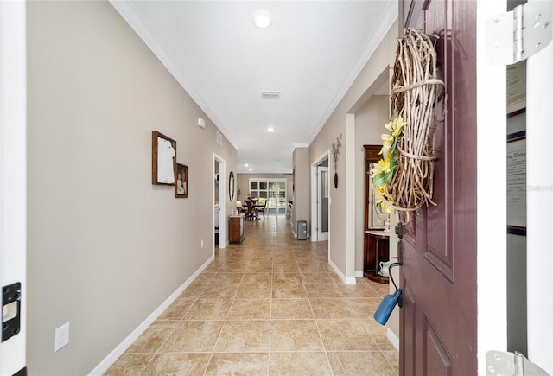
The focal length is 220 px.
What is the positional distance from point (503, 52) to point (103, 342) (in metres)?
2.34

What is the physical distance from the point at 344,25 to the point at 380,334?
265cm

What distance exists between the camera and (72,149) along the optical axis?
4.16 feet

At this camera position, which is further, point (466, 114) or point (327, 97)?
point (327, 97)

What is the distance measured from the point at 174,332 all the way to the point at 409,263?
6.64ft

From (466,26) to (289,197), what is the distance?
12.9m

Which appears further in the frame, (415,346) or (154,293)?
(154,293)

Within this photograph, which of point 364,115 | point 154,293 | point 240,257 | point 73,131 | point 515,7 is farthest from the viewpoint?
point 240,257

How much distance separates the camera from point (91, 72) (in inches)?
54.9

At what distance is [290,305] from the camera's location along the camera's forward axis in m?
2.41

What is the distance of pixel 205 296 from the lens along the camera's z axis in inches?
103

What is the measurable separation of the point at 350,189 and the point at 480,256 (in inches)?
101

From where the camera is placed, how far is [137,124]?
185cm

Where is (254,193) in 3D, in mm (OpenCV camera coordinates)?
(-1350, 318, 13430)

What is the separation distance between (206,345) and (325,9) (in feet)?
9.16

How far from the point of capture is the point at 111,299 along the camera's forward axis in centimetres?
157

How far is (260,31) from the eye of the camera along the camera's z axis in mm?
1870

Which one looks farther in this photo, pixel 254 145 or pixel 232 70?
pixel 254 145

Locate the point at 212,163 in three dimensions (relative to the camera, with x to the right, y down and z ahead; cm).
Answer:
(-118, -45, 406)

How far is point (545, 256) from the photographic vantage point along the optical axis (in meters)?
0.36

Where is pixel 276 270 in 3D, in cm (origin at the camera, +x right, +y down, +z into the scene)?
(1, 133, 353)

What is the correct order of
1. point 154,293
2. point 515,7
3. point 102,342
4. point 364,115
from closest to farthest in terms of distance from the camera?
point 515,7, point 102,342, point 154,293, point 364,115

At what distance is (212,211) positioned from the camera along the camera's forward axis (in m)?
4.07
